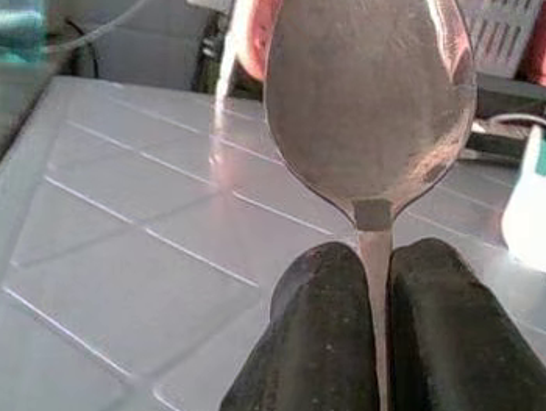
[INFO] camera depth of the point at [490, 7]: 87.7 centimetres
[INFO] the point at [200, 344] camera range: 29.4 centimetres
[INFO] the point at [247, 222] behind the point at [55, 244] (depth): 8.2 centimetres
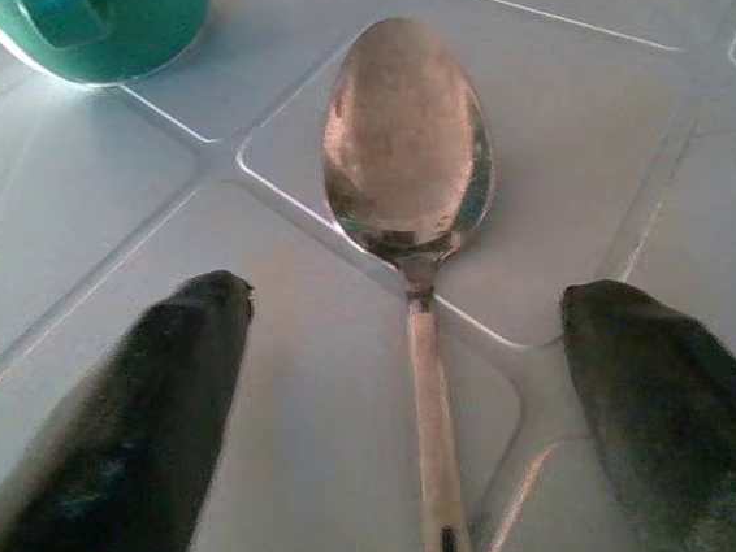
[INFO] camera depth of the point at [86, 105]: 17.4 centimetres
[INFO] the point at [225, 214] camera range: 13.4 centimetres
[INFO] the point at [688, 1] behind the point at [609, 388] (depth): 8.1 centimetres
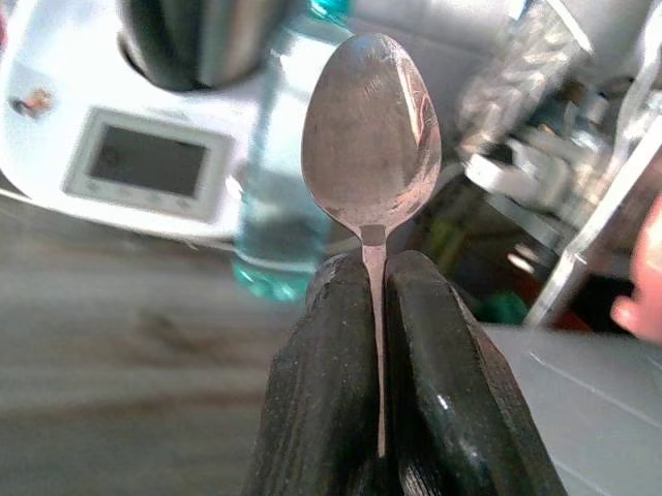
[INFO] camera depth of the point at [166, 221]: 35.4 centimetres
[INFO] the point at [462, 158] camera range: 52.9 centimetres
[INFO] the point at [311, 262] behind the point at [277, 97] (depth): 6.6 centimetres
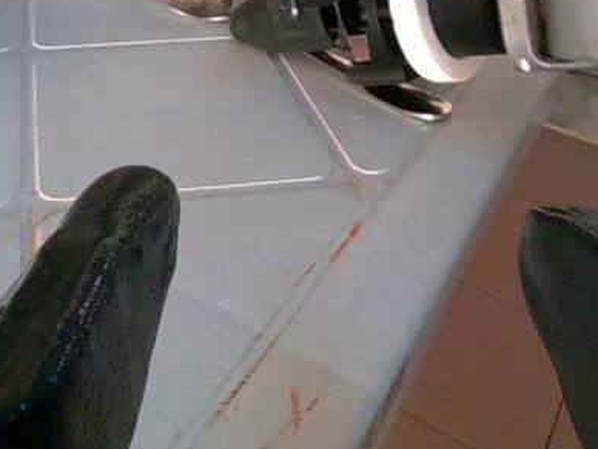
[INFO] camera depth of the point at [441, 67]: 21.6 centimetres
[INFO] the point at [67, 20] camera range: 30.5 centimetres
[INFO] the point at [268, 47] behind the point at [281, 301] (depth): 8.5 centimetres
